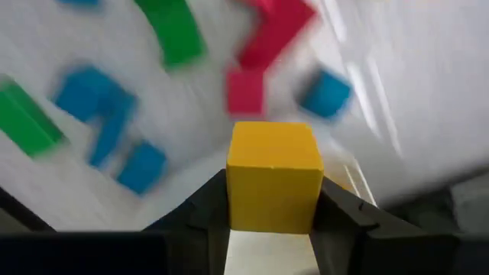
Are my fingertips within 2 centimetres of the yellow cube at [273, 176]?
No
